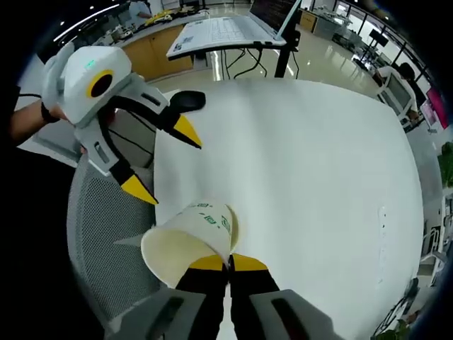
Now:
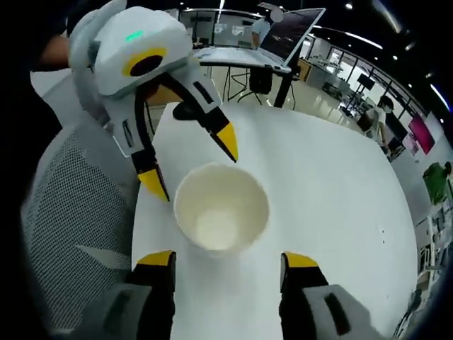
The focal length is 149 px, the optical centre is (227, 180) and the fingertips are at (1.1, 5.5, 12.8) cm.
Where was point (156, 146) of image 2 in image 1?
[156, 145]
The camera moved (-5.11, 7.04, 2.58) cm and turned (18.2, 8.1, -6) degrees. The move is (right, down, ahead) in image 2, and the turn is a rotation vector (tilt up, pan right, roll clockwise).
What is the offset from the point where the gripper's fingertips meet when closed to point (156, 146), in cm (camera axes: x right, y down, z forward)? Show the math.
In image 1: (156, 145)
Lens distortion: small
With the camera's turn undone = (156, 145) rotated by (-18.2, -8.1, 6) degrees = (133, 183)
Shift in y = 183 - 146 = 37 px
Pixels from centre = 183 - 180 = 3 px
Depth = (focal length · move down - pixels from centre · move ahead) / shift = (149 · 7.04 - 3 · 2.58) / 37 = (1048.96 - 7.74) / 37 = 1041.22 / 37 = 28.1 cm
Right of the camera ≈ -14.8 cm
Down from the camera ≈ -7.3 cm
Offset = (right, down, depth) - fingertips = (-14.8, -7.3, 28.1) - (1.1, 5.5, 12.8) = (-15.9, -12.8, 15.3) cm
If I closed now, would that point be between the fingertips? no
